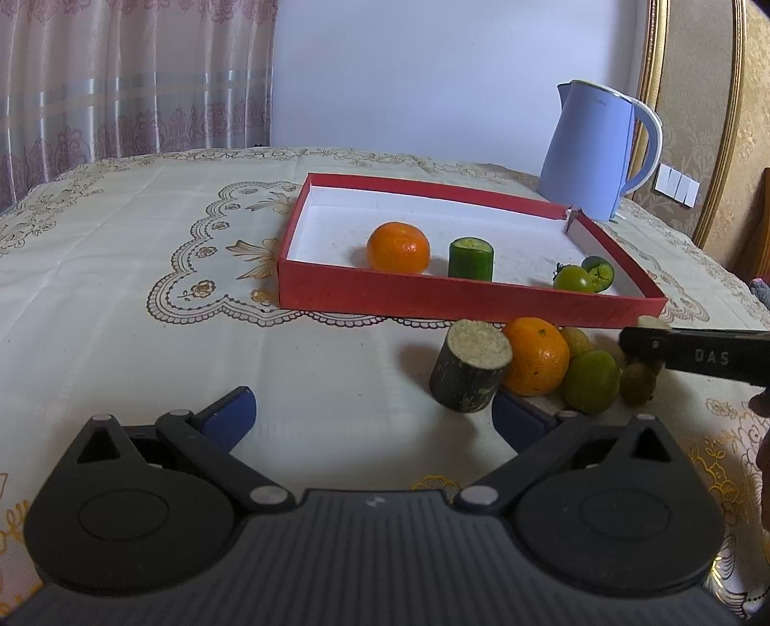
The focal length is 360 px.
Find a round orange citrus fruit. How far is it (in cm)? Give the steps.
Pixel: (397, 246)
Endpoints: (366, 246), (429, 249)
Size in pixels = √((429 - 366)² + (249 - 246)²) = 63 px
Actual size ≈ 4.5 cm
Depth = focal length × actual size / size in pixels = 360 × 4.5 / 63 = 25.7 cm
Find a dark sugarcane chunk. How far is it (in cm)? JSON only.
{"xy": [474, 357], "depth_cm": 15.7}
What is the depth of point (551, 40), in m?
0.792
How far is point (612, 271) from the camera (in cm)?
27.6
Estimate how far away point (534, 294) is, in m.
0.216
